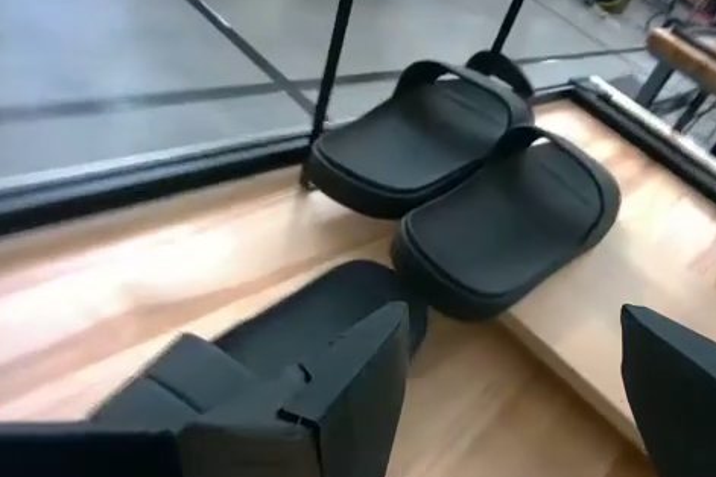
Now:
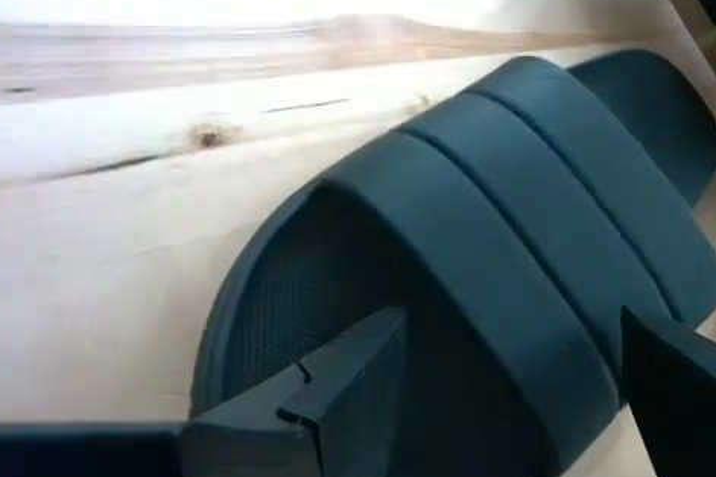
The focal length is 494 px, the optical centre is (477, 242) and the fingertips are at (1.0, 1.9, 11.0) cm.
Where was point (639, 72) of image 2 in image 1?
[355, 277]
